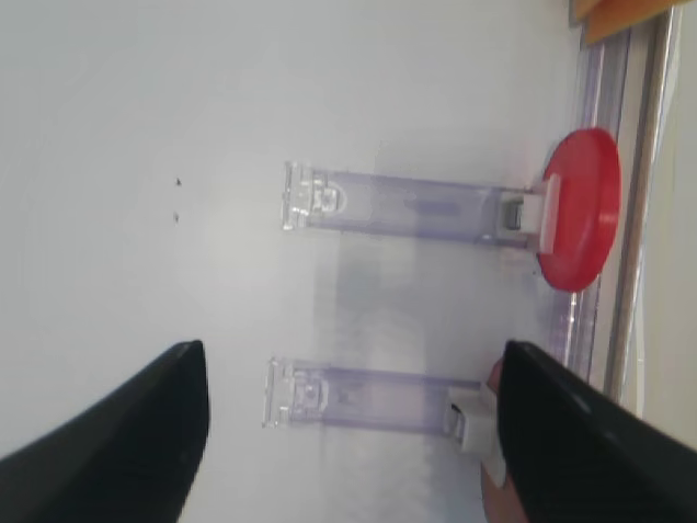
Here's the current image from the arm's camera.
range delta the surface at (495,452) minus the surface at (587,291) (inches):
-1.9
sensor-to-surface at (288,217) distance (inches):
12.5
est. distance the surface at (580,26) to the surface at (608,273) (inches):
5.8
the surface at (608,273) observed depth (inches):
12.8
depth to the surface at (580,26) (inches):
12.3
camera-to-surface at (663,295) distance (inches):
12.8
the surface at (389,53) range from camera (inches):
12.3
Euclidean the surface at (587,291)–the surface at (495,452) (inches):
4.5
